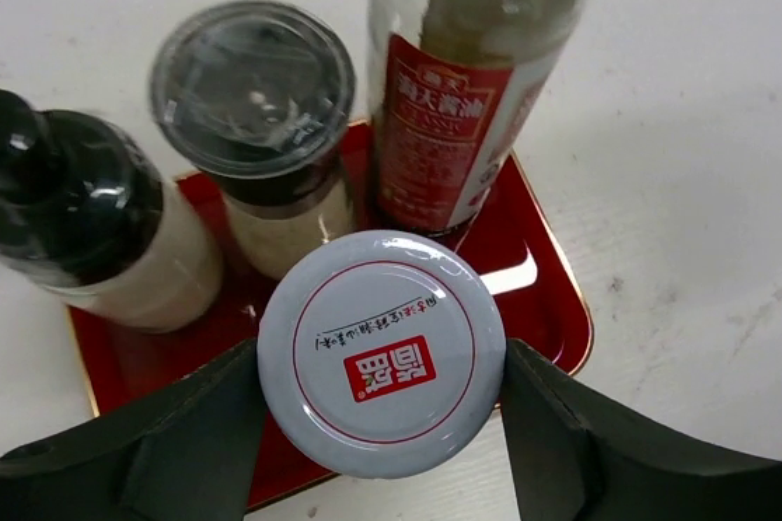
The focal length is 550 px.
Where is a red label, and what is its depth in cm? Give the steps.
Pixel: (393, 367)
Opposite edges: (349, 381), (430, 356)
Apparent span = √((430 - 349)² + (381 - 356)²) = 85 px
Actual span ≈ 2.0 cm
Distance from the camera = focal length × actual span / apparent span = 550 × 2.0 / 85 = 12.9 cm
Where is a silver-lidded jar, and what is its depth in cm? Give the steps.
Pixel: (252, 79)
Opposite edges: (202, 171), (352, 70)
Apparent span = √((352 - 202)² + (171 - 70)²) = 181 px
Actual span ≈ 5.6 cm
Distance from the camera = focal length × actual span / apparent span = 550 × 5.6 / 181 = 17.0 cm
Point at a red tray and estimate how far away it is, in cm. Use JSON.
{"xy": [509, 244], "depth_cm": 29.8}
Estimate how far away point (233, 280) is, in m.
0.284
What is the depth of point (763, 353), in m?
0.300
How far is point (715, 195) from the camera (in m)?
0.322
